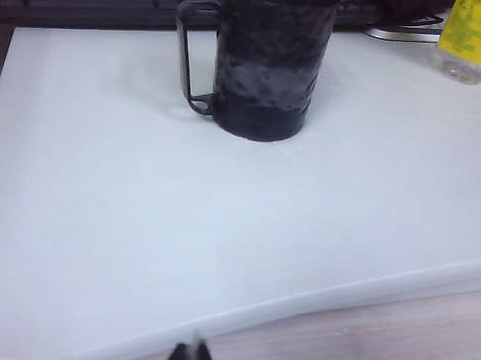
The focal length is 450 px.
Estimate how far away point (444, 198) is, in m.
0.302
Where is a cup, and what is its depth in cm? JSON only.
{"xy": [274, 12], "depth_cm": 26.3}
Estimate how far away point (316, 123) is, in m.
0.352
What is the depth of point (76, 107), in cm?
32.7
